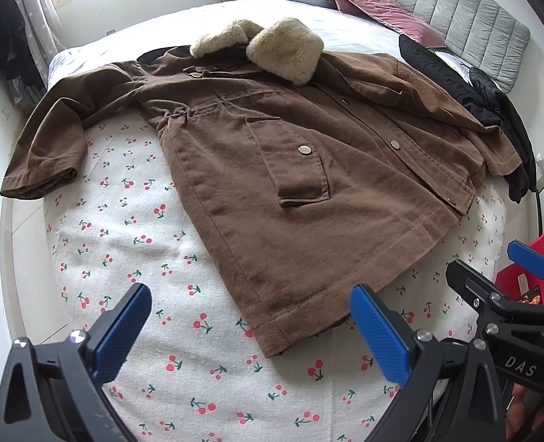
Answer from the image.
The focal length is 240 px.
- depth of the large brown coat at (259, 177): 234 millimetres
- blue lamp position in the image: Not in view
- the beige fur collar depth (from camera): 323 millimetres
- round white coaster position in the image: Not visible
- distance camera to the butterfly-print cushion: Not in view
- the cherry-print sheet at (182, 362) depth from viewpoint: 155 millimetres
